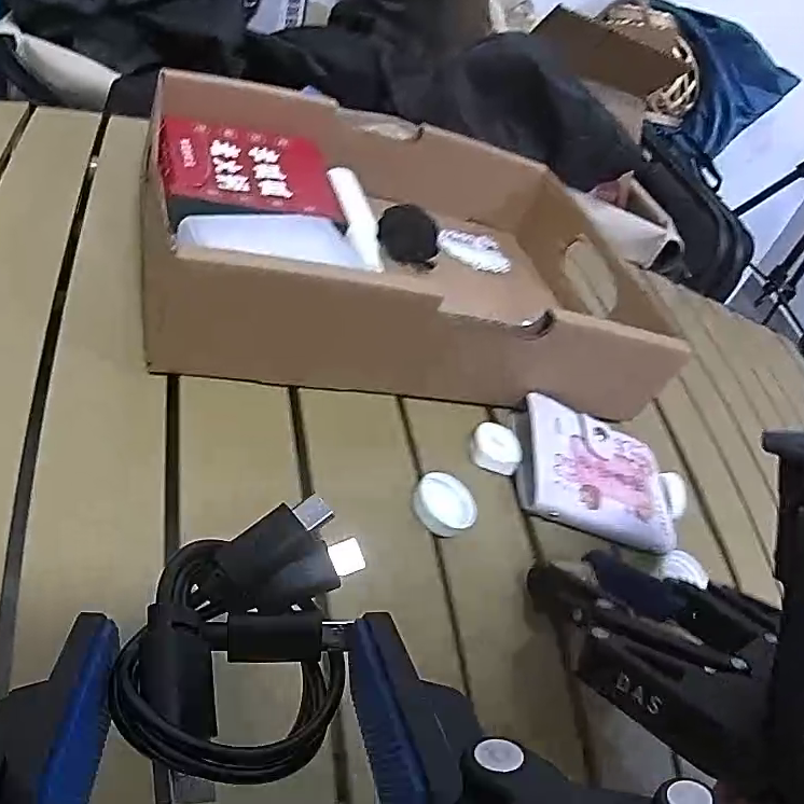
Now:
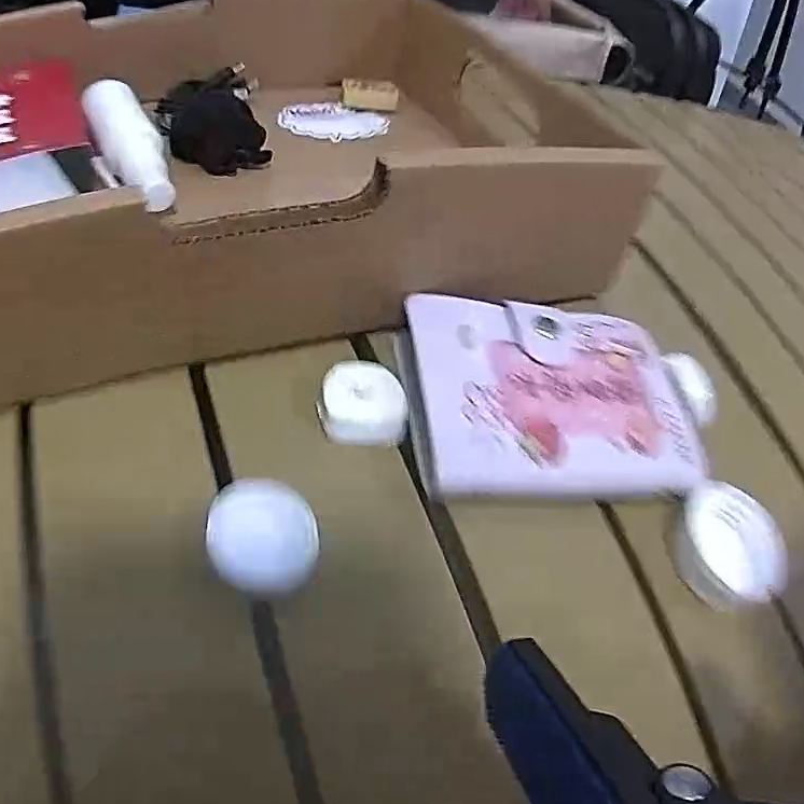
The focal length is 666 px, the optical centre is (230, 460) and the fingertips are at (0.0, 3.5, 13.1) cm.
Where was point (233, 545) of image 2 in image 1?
[434, 507]
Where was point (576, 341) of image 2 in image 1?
[614, 447]
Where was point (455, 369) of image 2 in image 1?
[551, 443]
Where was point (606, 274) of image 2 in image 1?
[634, 412]
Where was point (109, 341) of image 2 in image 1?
[361, 365]
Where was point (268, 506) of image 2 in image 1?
[453, 490]
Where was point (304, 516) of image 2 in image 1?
[469, 501]
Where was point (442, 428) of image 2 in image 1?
[542, 475]
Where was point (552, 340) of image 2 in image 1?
[601, 442]
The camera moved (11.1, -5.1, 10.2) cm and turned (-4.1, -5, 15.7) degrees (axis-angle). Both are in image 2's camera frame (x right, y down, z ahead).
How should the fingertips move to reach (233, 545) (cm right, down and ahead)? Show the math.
Same point in image 1: (434, 507)
Lens distortion: small
Without the rotation = (434, 507) rotated by (4.1, 5, -15.7) degrees = (498, 394)
Parallax in x = 498 − 233 = 265 px
Pixels from centre = 498 − 230 = 268 px
Depth = (focal length × move right − pixels from centre × move ahead) / parallax = (666 × 11.1 − 268 × 10.2) / 265 = (7392.6 − 2733.6) / 265 = 4659 / 265 = 17.6 cm
Right of the camera = (x − centre x) × depth / focal length = (233 − 230) × 17.6 / 666 = 0.1 cm
Down from the camera = (y − centre y) × depth / focal length = (545 − 460) × 17.6 / 666 = 2.2 cm
Offset = (right, down, depth) − fingertips = (0.1, 2.2, 17.6) − (0.0, 3.5, 13.1) = (0.1, -1.3, 4.5) cm
Is that point where the fingertips would close? no
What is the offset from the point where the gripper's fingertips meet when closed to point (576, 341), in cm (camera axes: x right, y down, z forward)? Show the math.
Same point in image 1: (614, 447)
Lens distortion: too large to triangulate
Depth by eye ≈ 20.8 cm
Right of the camera ≈ 12.1 cm
Down from the camera ≈ -4.2 cm
Offset = (right, down, depth) − fingertips = (12.1, -4.2, 20.8) − (0.0, 3.5, 13.1) = (12.1, -7.7, 7.7) cm
Is that point where the fingertips would close? no
